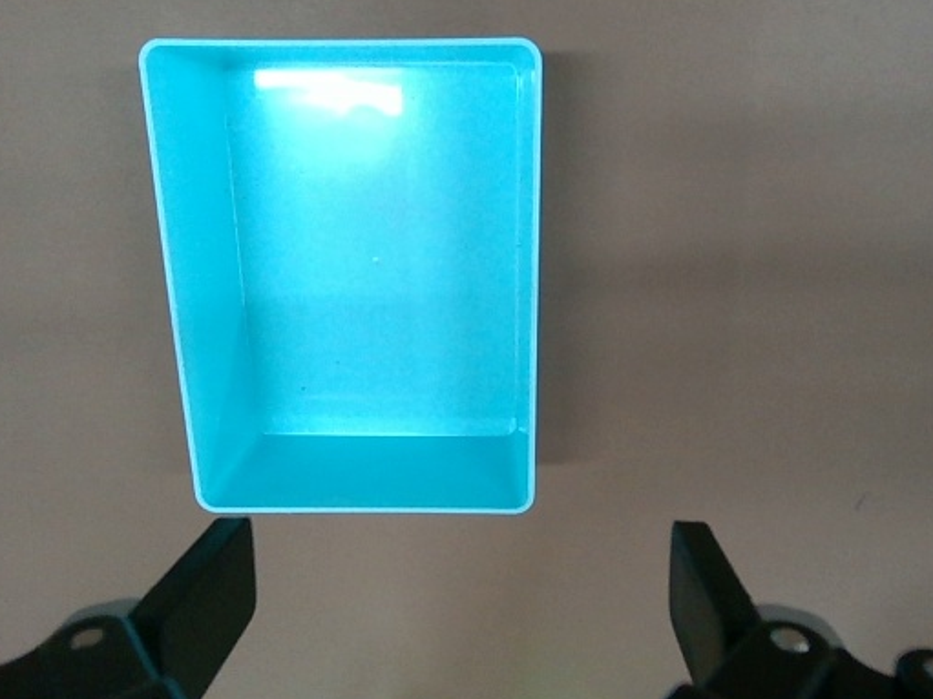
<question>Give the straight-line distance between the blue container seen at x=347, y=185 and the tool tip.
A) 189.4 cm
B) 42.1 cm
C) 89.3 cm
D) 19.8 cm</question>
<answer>B) 42.1 cm</answer>
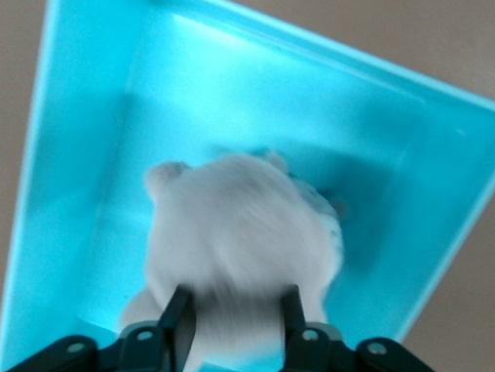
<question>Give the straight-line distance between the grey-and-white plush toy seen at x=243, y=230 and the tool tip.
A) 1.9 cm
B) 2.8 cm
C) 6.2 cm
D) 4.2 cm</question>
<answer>D) 4.2 cm</answer>
